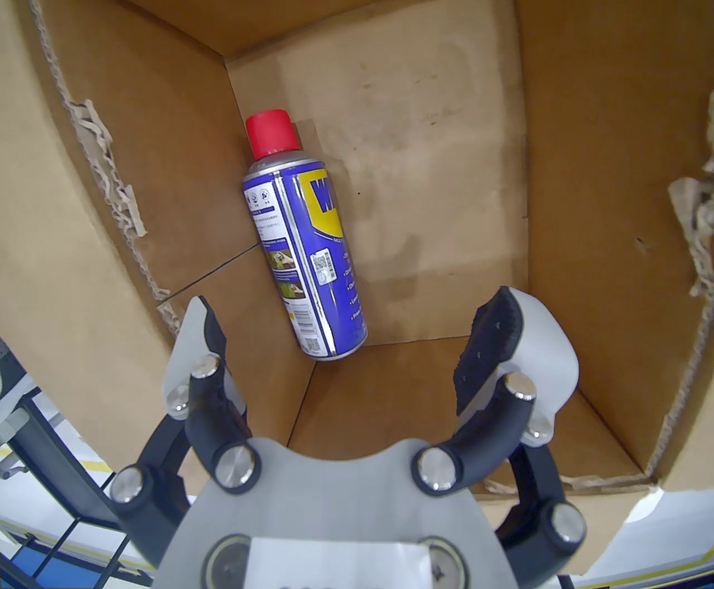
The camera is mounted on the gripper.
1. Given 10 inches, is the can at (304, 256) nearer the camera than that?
yes
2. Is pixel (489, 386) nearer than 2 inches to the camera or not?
no
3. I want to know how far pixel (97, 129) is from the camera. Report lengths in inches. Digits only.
4.0
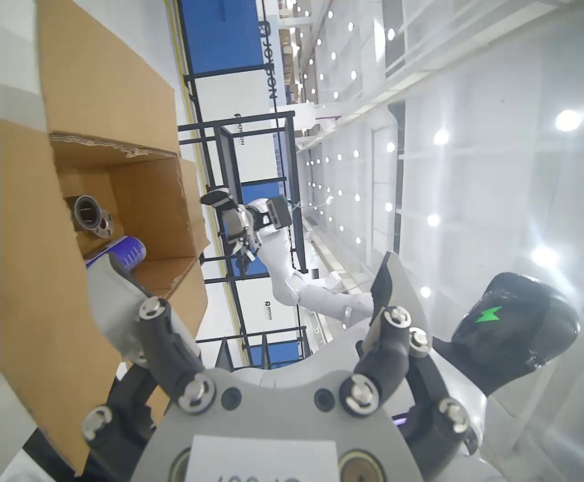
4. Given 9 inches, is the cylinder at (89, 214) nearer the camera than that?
no
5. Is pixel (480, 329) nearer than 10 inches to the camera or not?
no
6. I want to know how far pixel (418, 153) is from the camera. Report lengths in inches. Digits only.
169.4
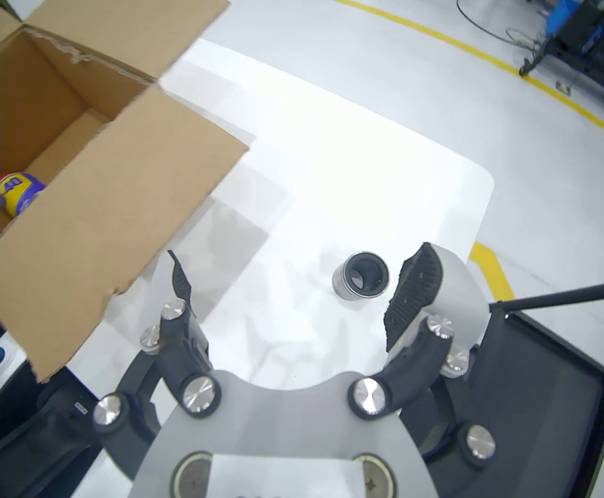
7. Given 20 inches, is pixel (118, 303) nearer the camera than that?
yes
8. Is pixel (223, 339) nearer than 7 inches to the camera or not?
no
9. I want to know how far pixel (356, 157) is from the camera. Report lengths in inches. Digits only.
14.6
